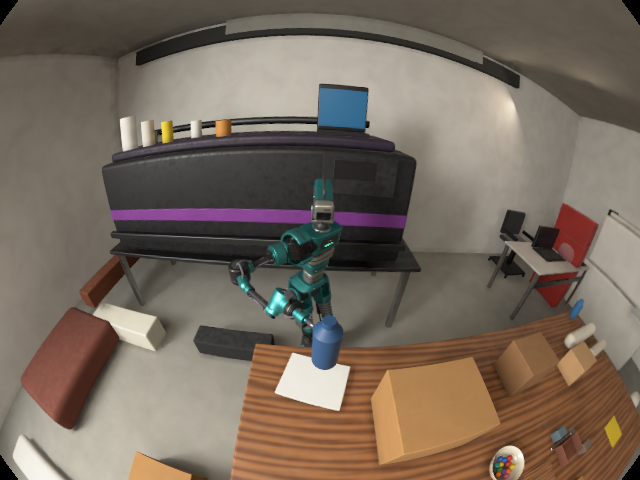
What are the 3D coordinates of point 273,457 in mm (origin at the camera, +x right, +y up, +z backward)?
(-164, -765, -551)

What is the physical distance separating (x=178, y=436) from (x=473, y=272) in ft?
13.31

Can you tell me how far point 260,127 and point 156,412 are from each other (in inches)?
125.27

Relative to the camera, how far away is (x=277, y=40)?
6.723 ft

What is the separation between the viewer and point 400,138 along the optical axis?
2674 millimetres

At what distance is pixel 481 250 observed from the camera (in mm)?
3517

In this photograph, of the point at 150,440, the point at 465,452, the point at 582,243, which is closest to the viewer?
the point at 465,452

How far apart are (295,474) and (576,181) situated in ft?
19.55

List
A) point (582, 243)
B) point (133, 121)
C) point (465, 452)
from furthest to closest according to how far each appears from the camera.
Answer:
point (582, 243) > point (133, 121) > point (465, 452)

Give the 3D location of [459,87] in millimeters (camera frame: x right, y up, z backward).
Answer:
(1880, 2056, -2257)

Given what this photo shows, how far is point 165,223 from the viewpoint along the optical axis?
64.03 inches

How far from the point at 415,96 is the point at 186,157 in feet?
8.80

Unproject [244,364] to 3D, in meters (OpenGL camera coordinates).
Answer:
(-0.648, -1.069, -1.726)

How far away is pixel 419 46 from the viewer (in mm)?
1976

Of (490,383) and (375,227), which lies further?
(375,227)

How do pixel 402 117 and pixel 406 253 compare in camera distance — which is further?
pixel 402 117

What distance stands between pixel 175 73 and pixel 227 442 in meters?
4.04

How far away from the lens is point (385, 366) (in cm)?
92.7

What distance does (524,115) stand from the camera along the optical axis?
7.534ft

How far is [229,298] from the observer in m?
2.42

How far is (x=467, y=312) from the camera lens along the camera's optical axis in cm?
230.9

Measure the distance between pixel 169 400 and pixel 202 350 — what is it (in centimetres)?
56.7

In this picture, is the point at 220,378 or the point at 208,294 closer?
the point at 220,378
